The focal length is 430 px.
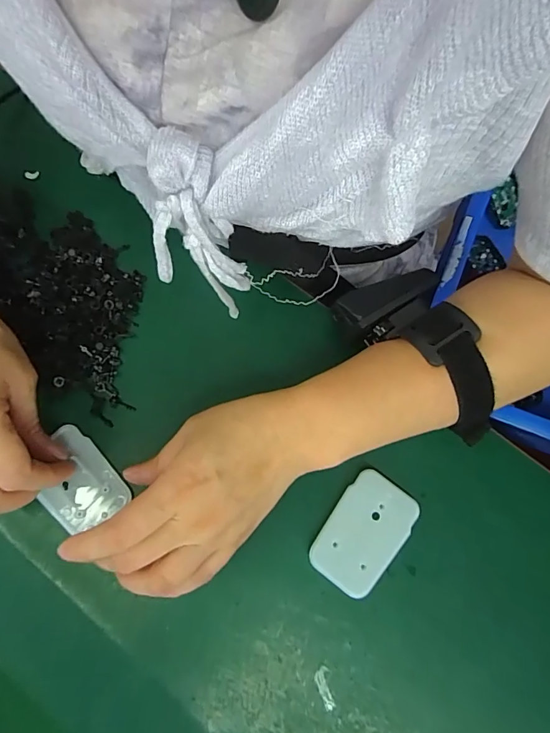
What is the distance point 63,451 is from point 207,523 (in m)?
0.111

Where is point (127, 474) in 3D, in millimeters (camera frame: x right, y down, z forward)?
(-91, 67, 266)

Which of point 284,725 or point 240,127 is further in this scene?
point 284,725

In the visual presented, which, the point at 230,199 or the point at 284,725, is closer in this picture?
the point at 230,199

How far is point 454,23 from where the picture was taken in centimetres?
11.9

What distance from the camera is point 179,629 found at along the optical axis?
25.6cm

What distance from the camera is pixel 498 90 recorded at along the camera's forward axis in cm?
15.2

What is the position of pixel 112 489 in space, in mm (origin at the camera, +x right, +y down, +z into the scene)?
(-102, 78, 271)

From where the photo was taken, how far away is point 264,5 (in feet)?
0.479

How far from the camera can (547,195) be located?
19.8 centimetres

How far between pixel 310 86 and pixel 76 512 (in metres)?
0.260

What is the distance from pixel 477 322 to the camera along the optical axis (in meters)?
0.239

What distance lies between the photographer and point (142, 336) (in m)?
0.308

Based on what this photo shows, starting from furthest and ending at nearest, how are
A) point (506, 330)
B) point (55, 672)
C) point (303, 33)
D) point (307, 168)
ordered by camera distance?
point (55, 672)
point (506, 330)
point (307, 168)
point (303, 33)

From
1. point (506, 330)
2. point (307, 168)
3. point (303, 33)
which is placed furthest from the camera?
point (506, 330)

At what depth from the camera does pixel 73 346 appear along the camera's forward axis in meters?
0.291

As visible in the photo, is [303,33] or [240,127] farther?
[240,127]

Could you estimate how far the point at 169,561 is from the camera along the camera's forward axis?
0.225 m

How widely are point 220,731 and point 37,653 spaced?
120mm

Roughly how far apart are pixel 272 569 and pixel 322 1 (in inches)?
10.76

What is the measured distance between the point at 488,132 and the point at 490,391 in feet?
0.424

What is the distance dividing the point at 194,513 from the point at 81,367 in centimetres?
13.5

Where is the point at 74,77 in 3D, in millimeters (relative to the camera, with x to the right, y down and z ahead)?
(-76, -110, 163)
